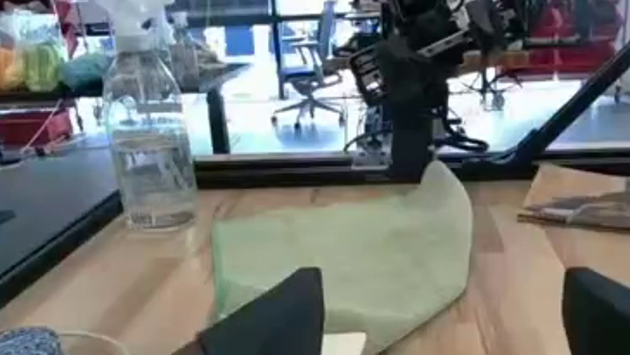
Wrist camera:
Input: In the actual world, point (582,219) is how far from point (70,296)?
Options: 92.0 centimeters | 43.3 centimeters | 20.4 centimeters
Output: 43.3 centimeters
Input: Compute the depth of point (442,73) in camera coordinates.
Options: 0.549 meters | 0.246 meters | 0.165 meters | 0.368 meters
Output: 0.549 meters
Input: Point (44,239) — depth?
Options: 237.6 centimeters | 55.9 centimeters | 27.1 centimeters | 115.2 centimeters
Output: 55.9 centimeters
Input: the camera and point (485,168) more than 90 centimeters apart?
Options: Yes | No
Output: No
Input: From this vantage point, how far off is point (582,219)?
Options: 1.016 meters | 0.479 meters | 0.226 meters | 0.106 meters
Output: 0.479 meters
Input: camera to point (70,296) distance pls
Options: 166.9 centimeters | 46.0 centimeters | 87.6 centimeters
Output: 46.0 centimeters
